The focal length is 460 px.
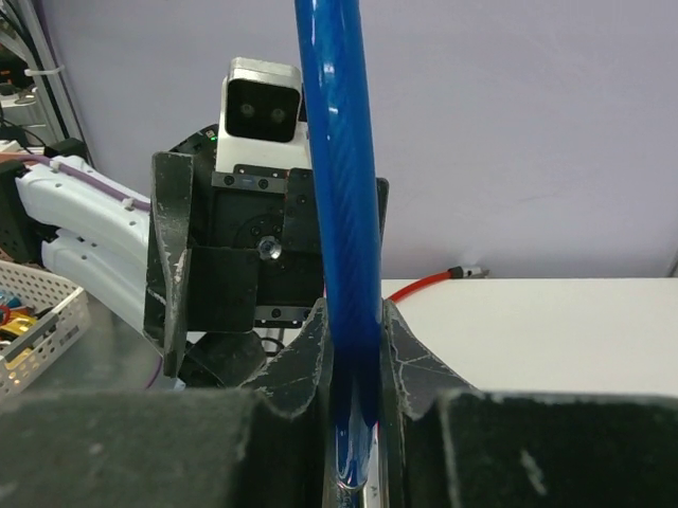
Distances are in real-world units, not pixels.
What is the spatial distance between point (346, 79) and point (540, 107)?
2.205ft

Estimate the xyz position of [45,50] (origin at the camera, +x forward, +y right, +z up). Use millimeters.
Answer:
(642, -399, 278)

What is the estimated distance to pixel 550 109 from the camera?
2.159ft

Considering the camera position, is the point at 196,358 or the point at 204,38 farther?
the point at 204,38

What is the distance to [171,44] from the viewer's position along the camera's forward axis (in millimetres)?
628

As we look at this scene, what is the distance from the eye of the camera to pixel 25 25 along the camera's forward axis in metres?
0.63

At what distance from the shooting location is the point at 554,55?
614 millimetres

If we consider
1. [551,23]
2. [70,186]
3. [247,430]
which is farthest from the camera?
[551,23]

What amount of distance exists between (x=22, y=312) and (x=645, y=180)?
1.01m

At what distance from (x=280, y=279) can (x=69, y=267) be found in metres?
0.33

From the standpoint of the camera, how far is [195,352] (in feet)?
1.56

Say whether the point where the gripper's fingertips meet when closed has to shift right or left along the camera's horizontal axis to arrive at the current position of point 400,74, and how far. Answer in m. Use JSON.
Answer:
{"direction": "right", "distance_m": 0.081}

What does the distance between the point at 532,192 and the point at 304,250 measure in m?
0.58

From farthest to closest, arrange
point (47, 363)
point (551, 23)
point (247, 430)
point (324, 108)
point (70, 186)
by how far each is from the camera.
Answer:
1. point (47, 363)
2. point (551, 23)
3. point (70, 186)
4. point (324, 108)
5. point (247, 430)

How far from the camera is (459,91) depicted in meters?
0.65

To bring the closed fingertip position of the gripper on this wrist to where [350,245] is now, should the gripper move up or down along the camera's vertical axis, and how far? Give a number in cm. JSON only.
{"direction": "up", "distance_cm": 1.9}

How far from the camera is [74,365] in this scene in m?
0.67

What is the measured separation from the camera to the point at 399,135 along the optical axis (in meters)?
0.69

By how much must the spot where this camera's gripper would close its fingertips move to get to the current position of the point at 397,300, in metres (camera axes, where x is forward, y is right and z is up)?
(0.610, 0.092, -0.059)

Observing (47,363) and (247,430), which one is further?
(47,363)

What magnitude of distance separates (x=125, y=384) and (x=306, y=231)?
48.9cm

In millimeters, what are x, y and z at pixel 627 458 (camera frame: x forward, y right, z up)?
(31, 20, -14)

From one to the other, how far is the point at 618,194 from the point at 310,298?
2.178ft

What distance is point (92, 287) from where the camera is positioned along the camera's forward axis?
0.51 m

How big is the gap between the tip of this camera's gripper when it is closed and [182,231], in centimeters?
12.6

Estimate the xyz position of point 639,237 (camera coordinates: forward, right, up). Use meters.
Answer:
(0.782, 0.535, 0.029)

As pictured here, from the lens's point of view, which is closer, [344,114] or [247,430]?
[247,430]
